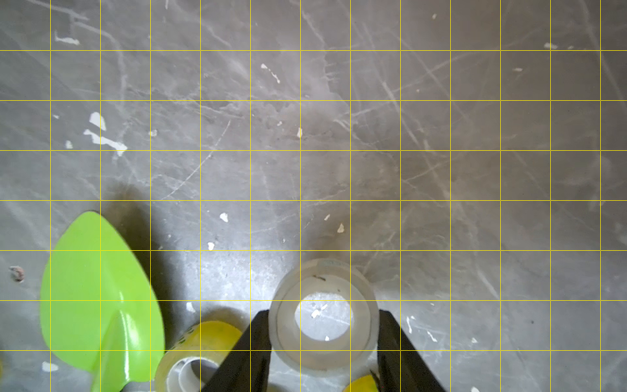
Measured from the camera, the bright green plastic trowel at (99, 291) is 12.4 centimetres away.
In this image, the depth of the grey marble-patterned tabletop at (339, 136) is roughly 11.6 centimetres.
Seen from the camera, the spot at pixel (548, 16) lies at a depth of 10.5 centimetres.
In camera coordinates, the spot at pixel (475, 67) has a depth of 10.9 centimetres.
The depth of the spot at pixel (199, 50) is 11.2 centimetres.
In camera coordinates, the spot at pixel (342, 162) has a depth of 11.7 centimetres.
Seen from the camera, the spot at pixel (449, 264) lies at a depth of 12.3 centimetres.
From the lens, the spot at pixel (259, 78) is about 11.3 centimetres away.
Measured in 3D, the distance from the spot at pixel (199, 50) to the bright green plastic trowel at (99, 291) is 13.5 centimetres.
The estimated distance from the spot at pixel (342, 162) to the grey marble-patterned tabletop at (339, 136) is 1.3 centimetres.
